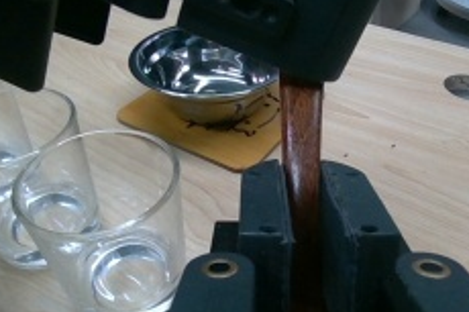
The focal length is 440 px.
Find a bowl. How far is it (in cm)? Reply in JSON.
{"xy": [213, 82], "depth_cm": 39.0}
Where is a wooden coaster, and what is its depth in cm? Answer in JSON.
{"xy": [237, 143], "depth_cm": 34.9}
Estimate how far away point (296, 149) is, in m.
0.095
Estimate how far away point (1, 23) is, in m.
0.111
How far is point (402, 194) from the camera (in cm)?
31.2
